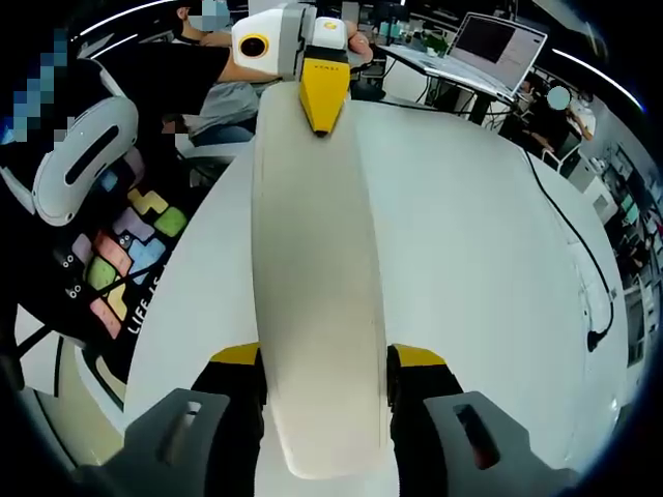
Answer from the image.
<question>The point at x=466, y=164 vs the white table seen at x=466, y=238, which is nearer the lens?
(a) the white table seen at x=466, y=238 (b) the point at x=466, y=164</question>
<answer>a</answer>
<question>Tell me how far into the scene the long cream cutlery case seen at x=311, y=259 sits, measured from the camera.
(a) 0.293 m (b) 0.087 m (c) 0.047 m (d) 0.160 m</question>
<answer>b</answer>
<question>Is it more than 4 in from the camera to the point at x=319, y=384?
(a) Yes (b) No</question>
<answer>b</answer>
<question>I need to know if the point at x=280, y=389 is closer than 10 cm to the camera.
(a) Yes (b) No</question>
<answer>a</answer>
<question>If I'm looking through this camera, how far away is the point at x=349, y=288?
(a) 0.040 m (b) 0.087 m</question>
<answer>b</answer>
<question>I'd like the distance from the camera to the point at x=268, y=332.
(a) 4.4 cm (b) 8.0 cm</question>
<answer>b</answer>
